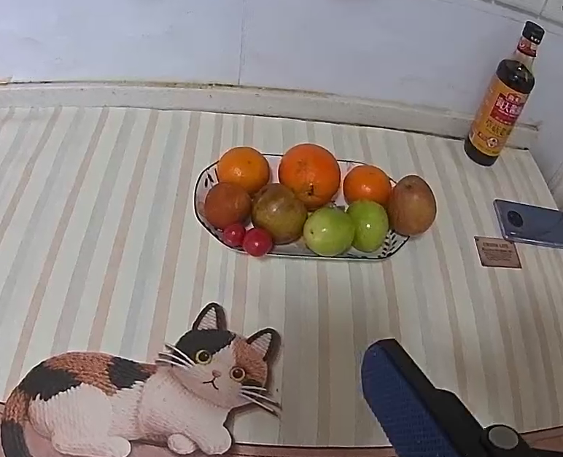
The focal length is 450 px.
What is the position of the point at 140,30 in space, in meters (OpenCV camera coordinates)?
(-0.186, -0.278, 0.557)

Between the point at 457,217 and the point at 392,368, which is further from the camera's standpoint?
the point at 457,217

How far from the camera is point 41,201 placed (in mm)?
521

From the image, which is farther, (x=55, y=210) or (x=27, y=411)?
(x=55, y=210)

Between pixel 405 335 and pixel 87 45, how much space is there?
1.886ft

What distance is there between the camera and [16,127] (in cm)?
59.5

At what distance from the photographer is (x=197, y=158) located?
0.604 meters

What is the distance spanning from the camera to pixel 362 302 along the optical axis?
50.8cm

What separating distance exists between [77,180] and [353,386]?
43.1cm

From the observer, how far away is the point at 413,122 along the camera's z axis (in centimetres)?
69.7

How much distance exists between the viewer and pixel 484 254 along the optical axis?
0.578 metres

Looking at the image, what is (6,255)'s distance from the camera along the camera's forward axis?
46.4 centimetres

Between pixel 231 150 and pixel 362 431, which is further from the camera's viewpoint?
pixel 231 150

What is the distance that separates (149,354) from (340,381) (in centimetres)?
19.8

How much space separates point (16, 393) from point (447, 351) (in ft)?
1.546

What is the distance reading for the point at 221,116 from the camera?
0.665 m

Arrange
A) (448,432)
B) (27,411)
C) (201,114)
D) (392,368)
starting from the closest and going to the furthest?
(448,432)
(392,368)
(27,411)
(201,114)

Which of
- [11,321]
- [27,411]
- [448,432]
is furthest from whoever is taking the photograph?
[11,321]

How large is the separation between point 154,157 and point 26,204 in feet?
0.616

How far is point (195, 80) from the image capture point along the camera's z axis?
2.084 feet

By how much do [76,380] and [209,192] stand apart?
0.252m

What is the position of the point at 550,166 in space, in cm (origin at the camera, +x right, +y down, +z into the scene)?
(53.6, -11.0, 75.8)

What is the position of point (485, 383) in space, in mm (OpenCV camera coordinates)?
(247, 178, 465)
